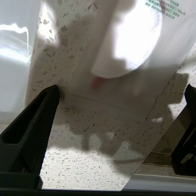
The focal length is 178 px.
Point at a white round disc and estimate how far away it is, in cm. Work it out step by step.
Position in the image: (129, 41)
Opposite edges: (106, 30), (153, 49)
Size in the image = sqrt((153 - 106)^2 + (49 - 30)^2) = 51 px
Actual size ≈ 3.3 cm
Depth = focal length * actual size / size in the image = 178 * 3.3 / 51 = 11.5 cm
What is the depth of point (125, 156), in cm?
18.7
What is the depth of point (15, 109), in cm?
15.8
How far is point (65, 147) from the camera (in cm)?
16.5
